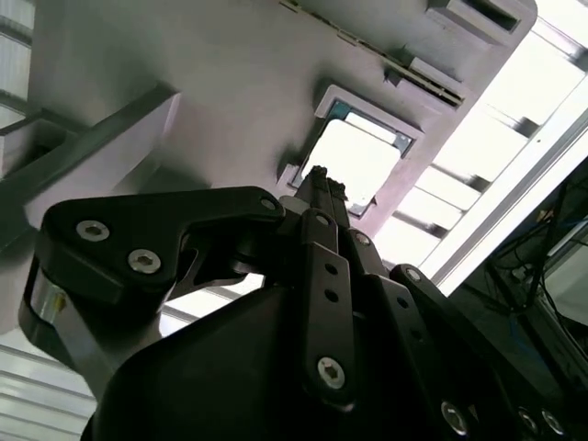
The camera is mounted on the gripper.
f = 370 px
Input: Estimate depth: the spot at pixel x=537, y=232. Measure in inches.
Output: Its depth is about 43.1in.
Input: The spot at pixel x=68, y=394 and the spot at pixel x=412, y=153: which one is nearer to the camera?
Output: The spot at pixel x=412, y=153 is closest.
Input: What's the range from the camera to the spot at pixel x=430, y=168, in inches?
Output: 8.6in or so.
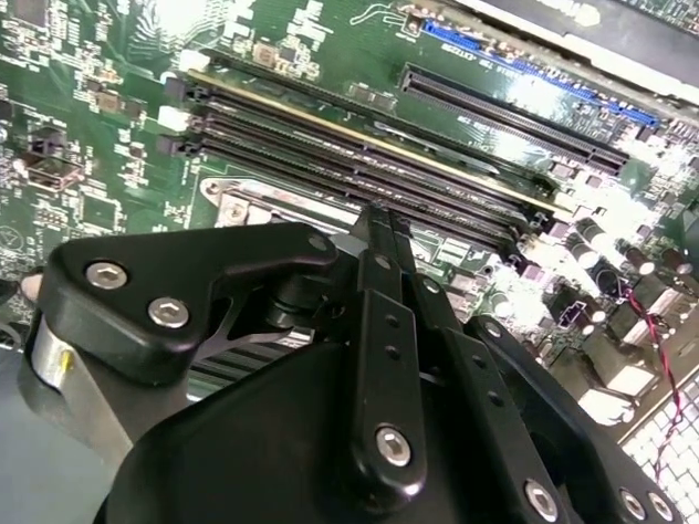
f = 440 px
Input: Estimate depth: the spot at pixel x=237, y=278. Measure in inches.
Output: Its depth is about 3.5in.
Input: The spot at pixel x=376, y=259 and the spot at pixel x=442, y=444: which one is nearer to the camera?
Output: The spot at pixel x=442, y=444 is closest.
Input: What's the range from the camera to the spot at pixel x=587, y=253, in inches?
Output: 7.2in or so.
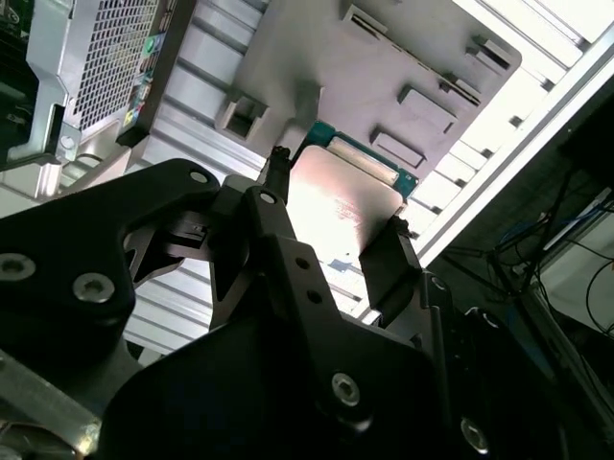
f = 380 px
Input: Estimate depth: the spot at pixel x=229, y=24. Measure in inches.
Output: Its depth is about 13.3in.
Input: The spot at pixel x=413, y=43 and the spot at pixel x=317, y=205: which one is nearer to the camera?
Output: The spot at pixel x=317, y=205 is closest.
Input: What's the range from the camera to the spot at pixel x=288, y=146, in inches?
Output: 9.6in or so.
